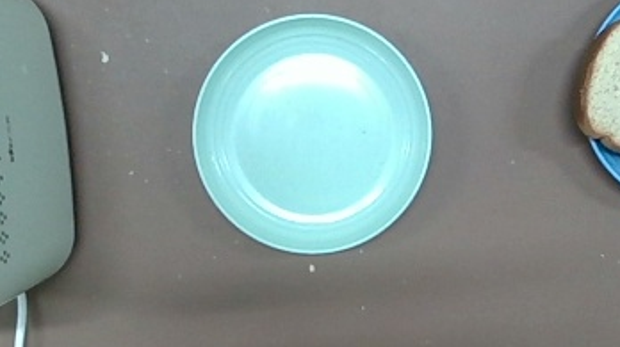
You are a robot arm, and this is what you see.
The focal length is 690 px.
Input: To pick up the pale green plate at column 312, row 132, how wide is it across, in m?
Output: About 0.198 m.
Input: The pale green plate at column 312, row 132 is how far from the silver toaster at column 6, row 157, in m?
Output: About 0.239 m.
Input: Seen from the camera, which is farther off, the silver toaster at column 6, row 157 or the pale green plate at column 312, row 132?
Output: The pale green plate.
